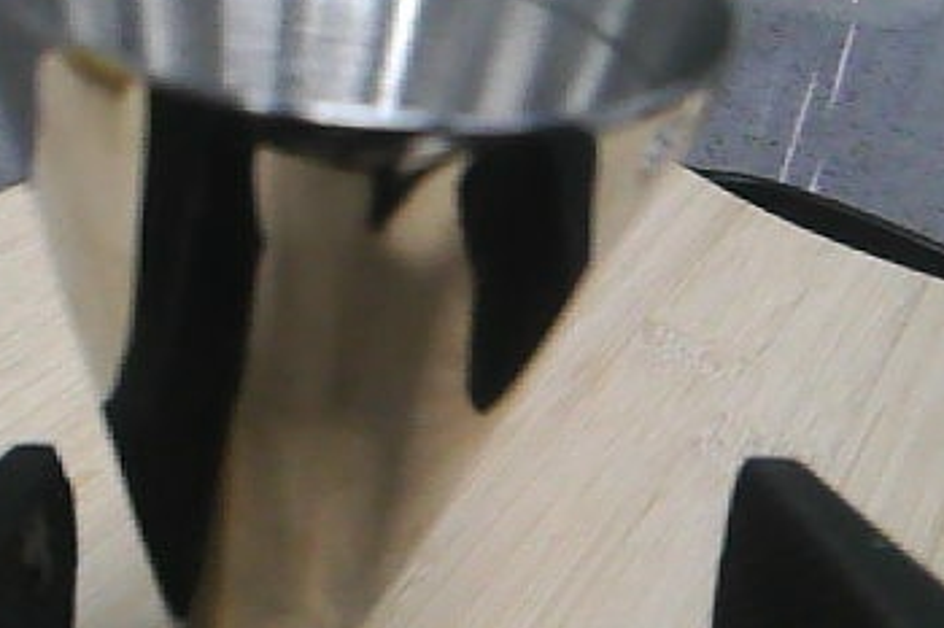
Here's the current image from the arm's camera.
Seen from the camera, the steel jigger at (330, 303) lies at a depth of 0.068 m.
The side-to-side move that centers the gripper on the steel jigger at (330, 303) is 0.004 m left.
